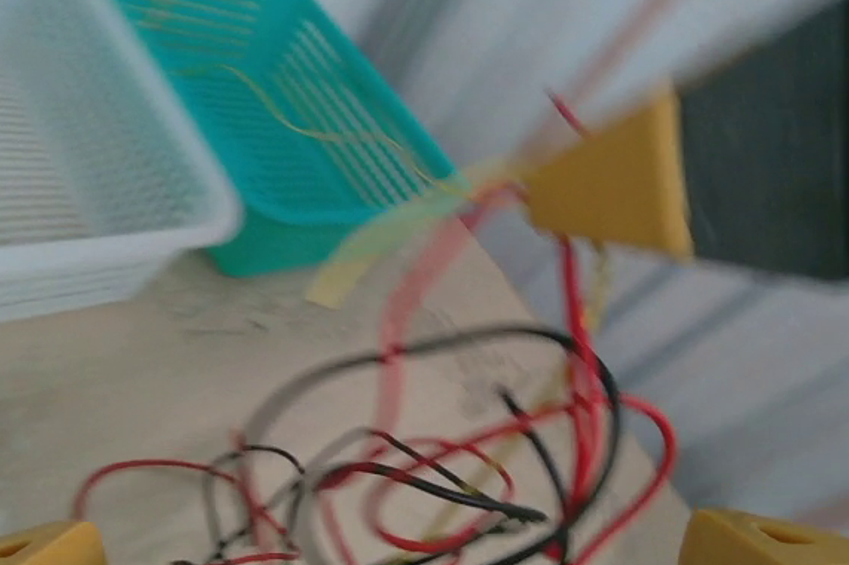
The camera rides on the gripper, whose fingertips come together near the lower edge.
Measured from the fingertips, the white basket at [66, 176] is 17.1 inches away.
